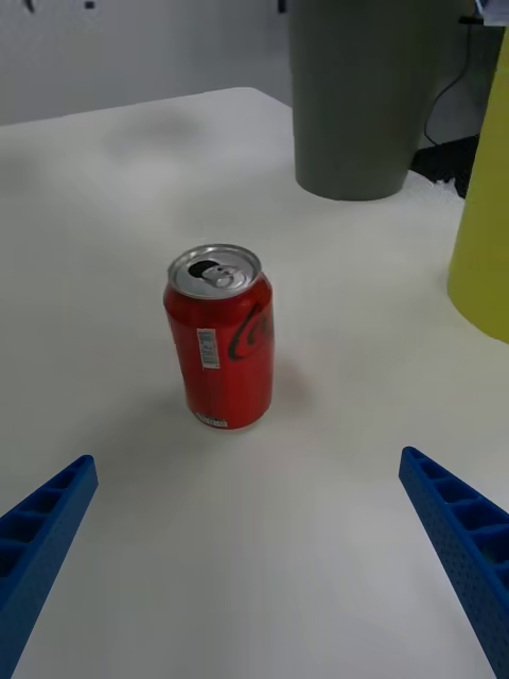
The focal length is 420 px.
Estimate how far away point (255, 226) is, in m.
0.529
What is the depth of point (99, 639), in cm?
21.3
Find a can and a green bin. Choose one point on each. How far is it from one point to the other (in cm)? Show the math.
Can: at (222, 340), depth ≈ 23.9 cm
Green bin: at (489, 213), depth ≈ 33.5 cm
Difference across the image ≈ 23.4 cm
Depth difference = 33.5 − 23.9 = 9.6 cm
Distance = √(difference across the image² + depth difference²) = √(23.4² + 9.6²) = 25.3 cm
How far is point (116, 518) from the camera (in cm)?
25.9
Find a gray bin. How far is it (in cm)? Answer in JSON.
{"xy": [355, 97], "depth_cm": 48.2}
